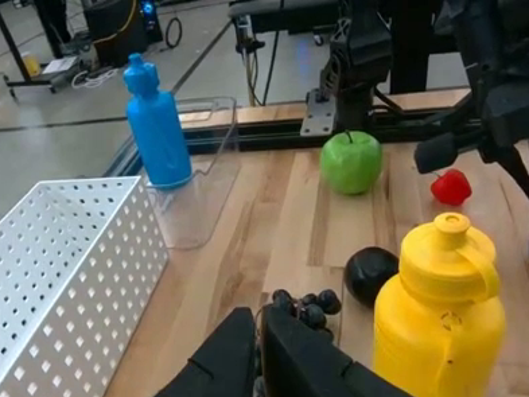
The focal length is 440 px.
Swinging the camera right or left: which one points it more away from the yellow bottle at column 439, row 311? Left.
Which of the image's two halves, left or right, should you print if you want the yellow bottle at column 439, row 311 in the print? Right.
